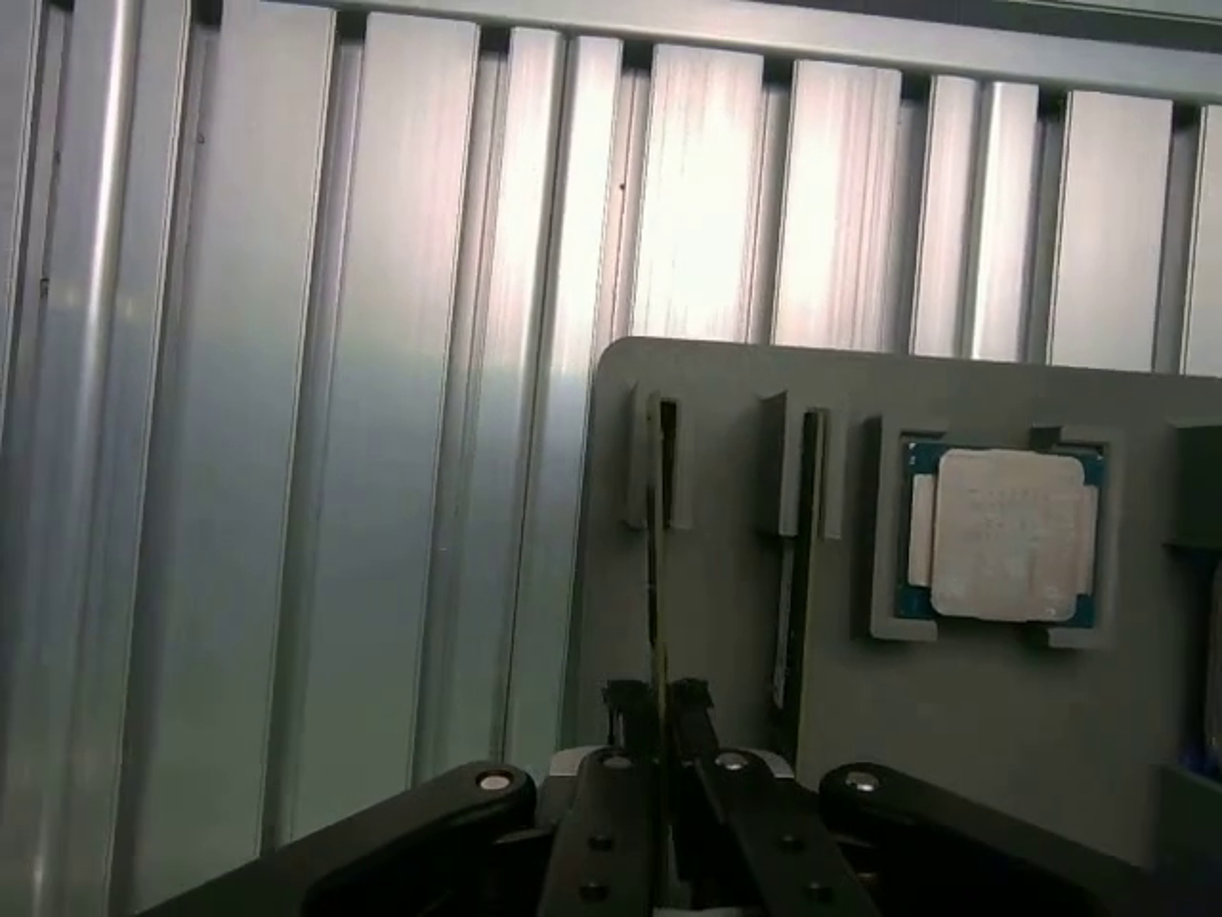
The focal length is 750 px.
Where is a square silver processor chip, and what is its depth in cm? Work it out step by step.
Location: (1003, 516)
Opposite edges: (912, 530), (1095, 540)
Span in pixels = √((1095 − 912)² + (540 − 530)²) = 183 px
True span ≈ 4.8 cm
Distance from the camera = focal length × true span ÷ span in pixels = 750 × 4.8 ÷ 183 = 19.7 cm
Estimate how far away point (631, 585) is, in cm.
20.1
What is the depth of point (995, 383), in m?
0.205
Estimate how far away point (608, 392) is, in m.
0.202
